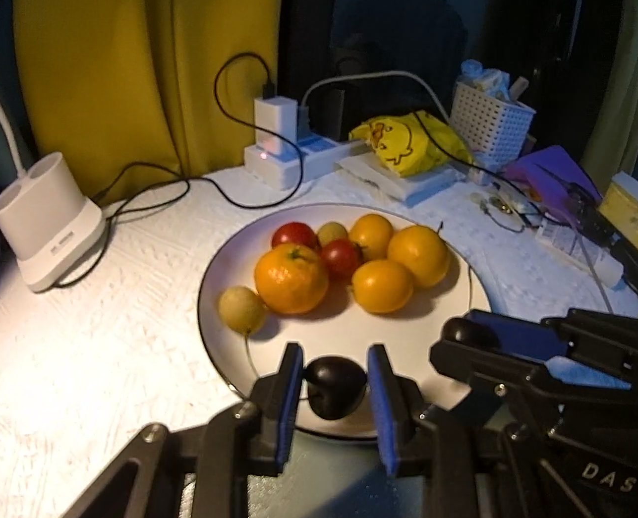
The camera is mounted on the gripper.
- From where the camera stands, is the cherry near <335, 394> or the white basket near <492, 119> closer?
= cherry
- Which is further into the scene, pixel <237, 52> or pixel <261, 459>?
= pixel <237, 52>
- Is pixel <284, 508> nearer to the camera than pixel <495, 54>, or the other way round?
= pixel <284, 508>
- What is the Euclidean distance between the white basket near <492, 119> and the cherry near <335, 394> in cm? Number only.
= 39.8
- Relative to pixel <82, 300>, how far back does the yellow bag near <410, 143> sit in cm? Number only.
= 10.7
